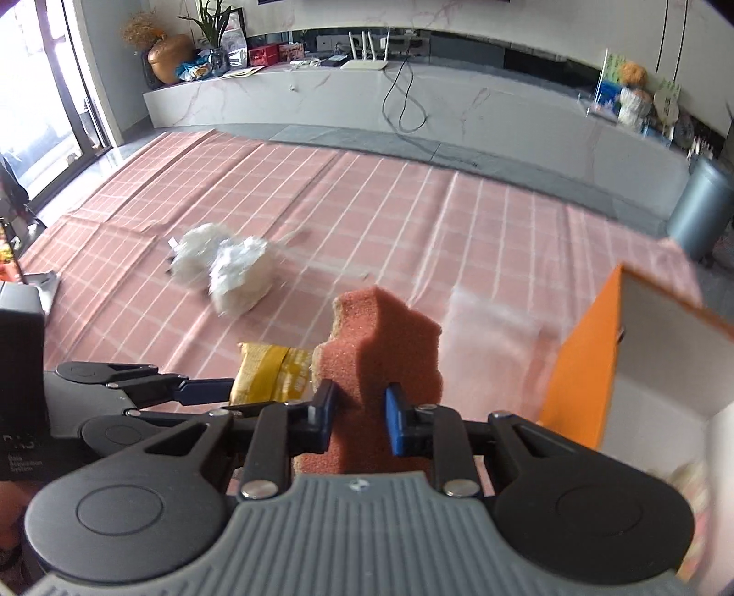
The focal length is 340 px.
camera range gap the point at (349, 86) over the point at (308, 168) ... 804mm
distance camera to the point at (106, 184) ... 567mm
sensor-to-point at (100, 242) distance ... 433mm
the point at (631, 144) to the point at (308, 168) dist ... 1316mm
sensor-to-point at (151, 61) distance ... 1429mm
the point at (518, 153) range from camera ... 1235mm
the point at (631, 144) distance from lens ... 936mm
distance between the point at (106, 184) and the point at (151, 61) ... 1727mm
